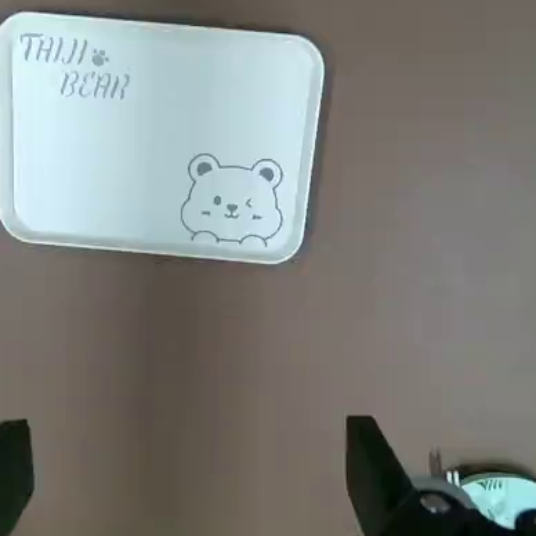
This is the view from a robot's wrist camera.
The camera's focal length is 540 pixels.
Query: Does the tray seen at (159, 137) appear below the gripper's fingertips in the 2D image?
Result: No.
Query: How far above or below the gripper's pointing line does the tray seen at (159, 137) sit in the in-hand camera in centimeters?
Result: 10 cm up.
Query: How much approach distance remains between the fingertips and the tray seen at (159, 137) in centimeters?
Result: 38 cm.
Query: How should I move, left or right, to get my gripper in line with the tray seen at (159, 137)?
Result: Left.
